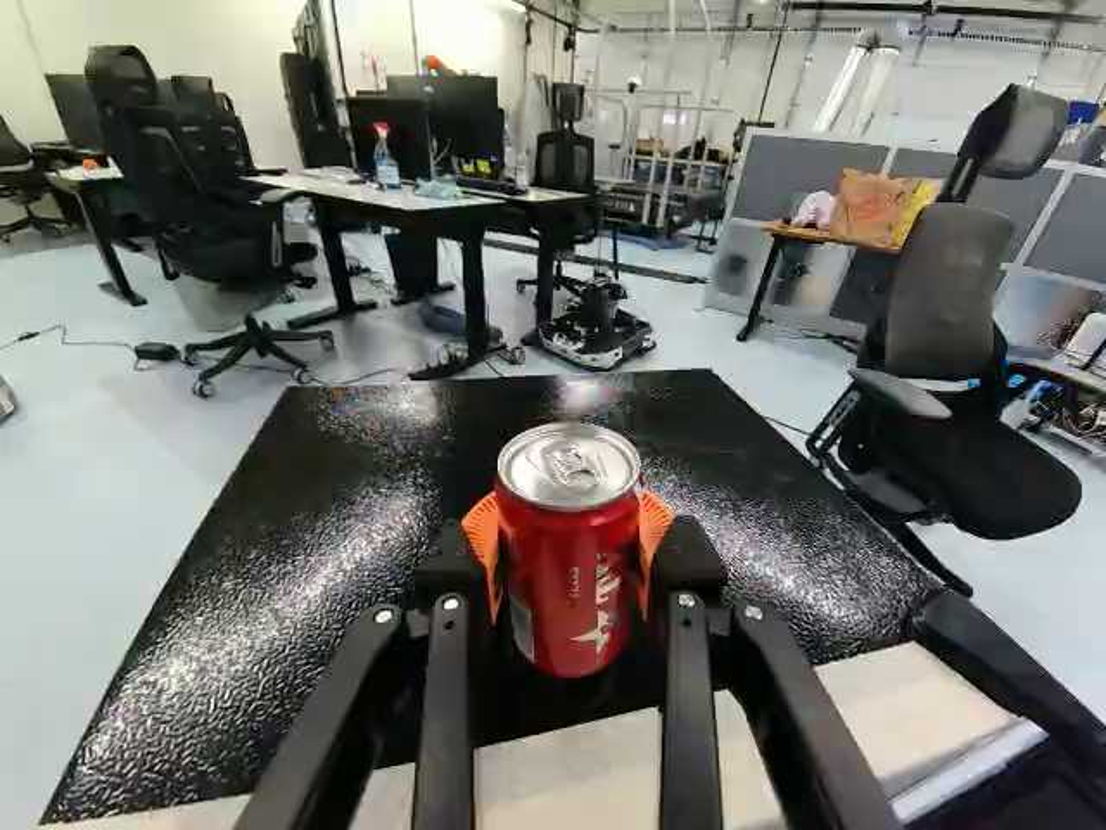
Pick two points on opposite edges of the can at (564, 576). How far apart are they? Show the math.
Actual size ≈ 11.4 cm
Edges: (562, 677), (569, 422)
Size in pixels = √((569 − 562)² + (677 − 422)²) = 255 px
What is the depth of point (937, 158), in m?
2.28
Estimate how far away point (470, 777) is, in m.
0.08
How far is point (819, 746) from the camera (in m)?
0.09
